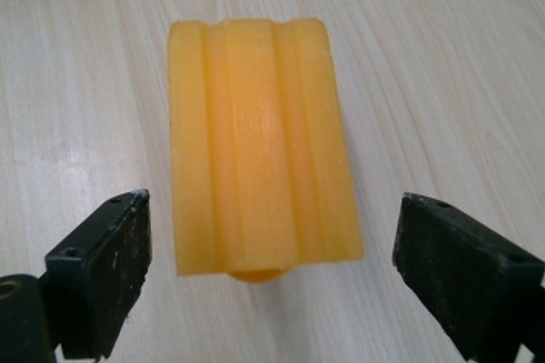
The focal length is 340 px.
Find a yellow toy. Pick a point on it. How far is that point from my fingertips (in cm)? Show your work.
Where the fingertips would meet: at (266, 203), depth ≈ 11.2 cm
Yellow toy: at (264, 145), depth ≈ 13.3 cm
Ahead = object depth − fingertip depth = 13.3 − 11.2 = 2.1 cm
Right of the fingertips ≈ 0.1 cm
Down from the fingertips ≈ -2.2 cm
Straight-line distance = √(ahead² + right² + down²) = √(2.1² + 0.1² + (-2.2)²) = 3.0 cm
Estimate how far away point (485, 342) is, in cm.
6.6
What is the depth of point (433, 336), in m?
0.20
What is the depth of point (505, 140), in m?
0.24
